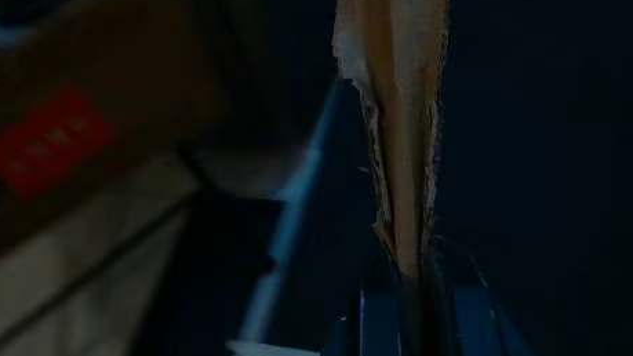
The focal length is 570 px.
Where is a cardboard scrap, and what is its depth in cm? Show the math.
Pixel: (390, 26)
Edge pixels: (339, 67), (440, 72)
Apparent span = √((440 − 339)² + (72 − 67)²) = 101 px
Actual span ≈ 1.8 cm
Depth = focal length × actual span / apparent span = 570 × 1.8 / 101 = 10.2 cm
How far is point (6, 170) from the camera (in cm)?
47.5
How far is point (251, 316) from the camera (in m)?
0.878
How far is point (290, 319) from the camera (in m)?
0.863
